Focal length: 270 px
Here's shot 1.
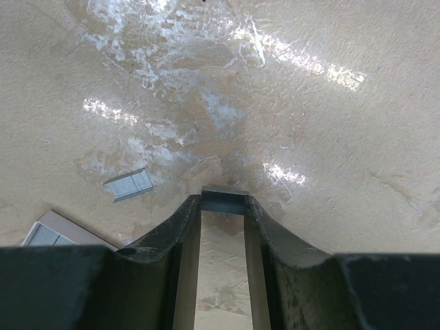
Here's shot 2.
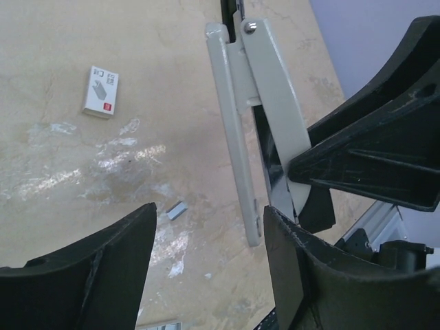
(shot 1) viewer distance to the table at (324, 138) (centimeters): 15
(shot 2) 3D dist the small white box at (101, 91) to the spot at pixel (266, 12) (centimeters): 40
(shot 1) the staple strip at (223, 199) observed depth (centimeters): 15
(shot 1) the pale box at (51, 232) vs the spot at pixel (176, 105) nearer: spot at pixel (176, 105)
